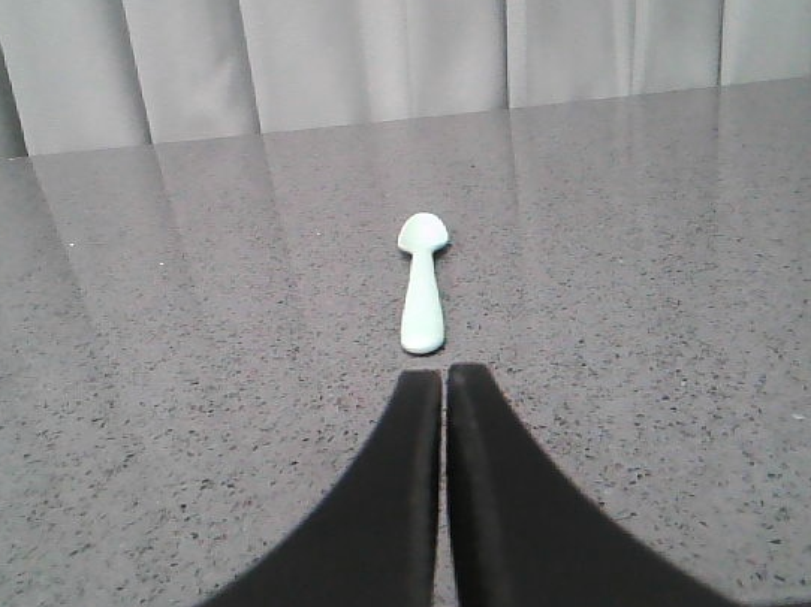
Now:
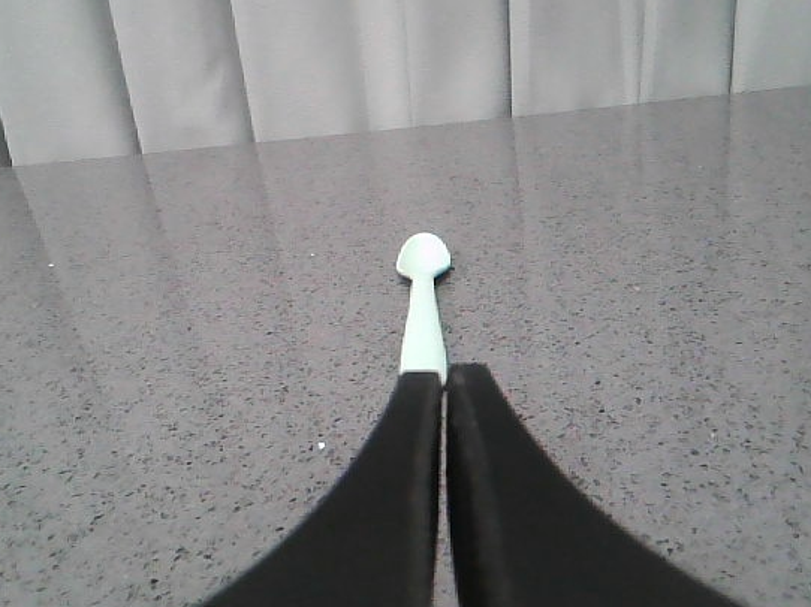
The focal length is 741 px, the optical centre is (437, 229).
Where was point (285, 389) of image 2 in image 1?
[296, 349]
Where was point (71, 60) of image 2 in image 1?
[85, 54]
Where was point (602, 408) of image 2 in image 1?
[584, 363]
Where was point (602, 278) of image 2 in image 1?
[589, 253]
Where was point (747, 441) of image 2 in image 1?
[713, 388]
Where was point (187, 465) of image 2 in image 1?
[209, 413]
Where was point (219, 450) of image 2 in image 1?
[237, 400]
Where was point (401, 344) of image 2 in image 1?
[402, 311]
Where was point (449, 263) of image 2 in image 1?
[447, 240]
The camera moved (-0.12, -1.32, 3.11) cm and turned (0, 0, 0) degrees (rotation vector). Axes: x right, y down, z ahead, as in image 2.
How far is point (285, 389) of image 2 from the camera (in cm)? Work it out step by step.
Same point in image 1: (296, 349)
Lens distortion: small
With the camera's turn undone = (296, 349) rotated by (0, 0, 0) degrees = (296, 349)
Disparity in y = 349 - 389 = -40 px
Pixels from centre = 349 - 229 = 120 px
Depth = (focal length * move down - pixels from centre * move ahead) / disparity = (741 * (-1.32) - 120 * 3.11) / (-40) = (-978.12 - 373.2) / (-40) = -1351.32 / (-40) = 33.8 cm
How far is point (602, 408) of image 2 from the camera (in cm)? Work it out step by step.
Same point in image 1: (584, 363)
Lens distortion: small
With the camera's turn undone = (584, 363) rotated by (0, 0, 0) degrees = (584, 363)
Disparity in y = 363 - 408 = -45 px
Pixels from centre = 363 - 229 = 134 px
Depth = (focal length * move down - pixels from centre * move ahead) / disparity = (741 * (-1.32) - 134 * 3.11) / (-45) = (-978.12 - 416.74) / (-45) = -1394.86 / (-45) = 31.0 cm
